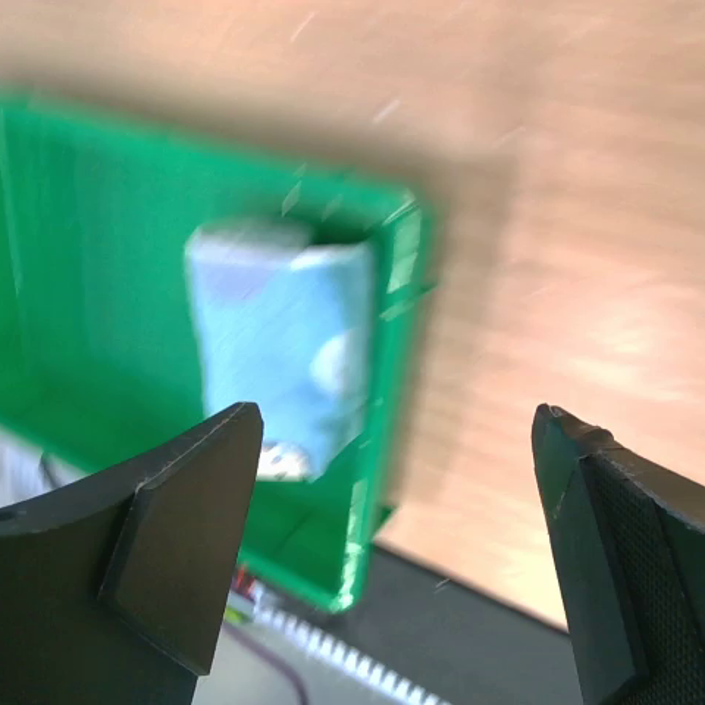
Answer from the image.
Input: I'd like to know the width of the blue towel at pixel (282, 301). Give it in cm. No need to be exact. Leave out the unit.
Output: 9
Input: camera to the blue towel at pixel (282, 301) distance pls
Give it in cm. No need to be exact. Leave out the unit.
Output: 29
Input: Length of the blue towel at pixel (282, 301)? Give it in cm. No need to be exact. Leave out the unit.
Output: 14
